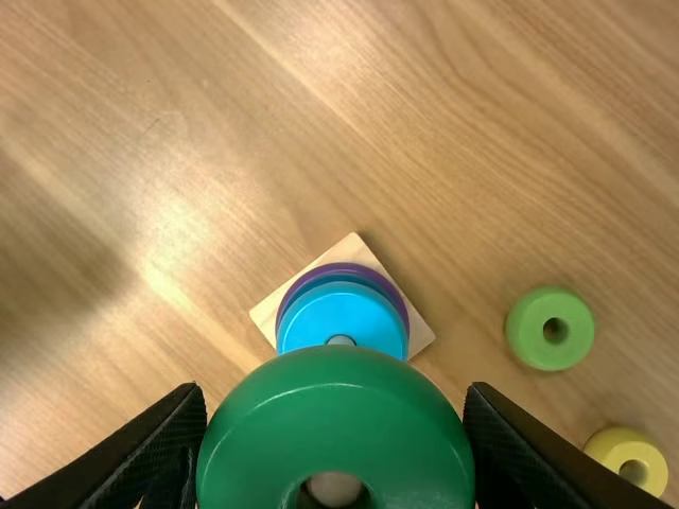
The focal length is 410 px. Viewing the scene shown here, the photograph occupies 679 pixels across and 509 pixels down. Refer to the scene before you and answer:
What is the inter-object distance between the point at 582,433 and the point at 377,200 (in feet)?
0.69

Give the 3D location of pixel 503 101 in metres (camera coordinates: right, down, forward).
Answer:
(0.112, -0.102, 0.269)

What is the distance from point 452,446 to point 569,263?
0.24m

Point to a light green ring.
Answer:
(550, 329)

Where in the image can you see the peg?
[341,340]

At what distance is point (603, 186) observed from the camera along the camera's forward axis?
27.1 cm

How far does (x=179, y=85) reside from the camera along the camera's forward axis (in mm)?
269

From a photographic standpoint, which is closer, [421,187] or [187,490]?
[187,490]

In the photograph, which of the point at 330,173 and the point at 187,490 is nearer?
the point at 187,490

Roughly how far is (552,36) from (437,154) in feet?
0.36

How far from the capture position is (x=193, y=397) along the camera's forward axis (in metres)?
0.09

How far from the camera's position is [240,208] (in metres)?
0.27

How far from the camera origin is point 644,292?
0.27m

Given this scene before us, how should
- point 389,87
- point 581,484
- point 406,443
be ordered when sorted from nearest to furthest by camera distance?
point 581,484, point 406,443, point 389,87

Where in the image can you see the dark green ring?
(333, 409)

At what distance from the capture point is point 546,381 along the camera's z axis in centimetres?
27.4

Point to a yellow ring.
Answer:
(628, 460)

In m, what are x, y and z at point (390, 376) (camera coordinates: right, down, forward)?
(0.012, 0.024, 0.082)

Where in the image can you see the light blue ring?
(337, 318)

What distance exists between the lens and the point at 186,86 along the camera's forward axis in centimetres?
26.9

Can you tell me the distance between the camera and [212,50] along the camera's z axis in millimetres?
268

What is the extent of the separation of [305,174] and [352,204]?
0.121ft
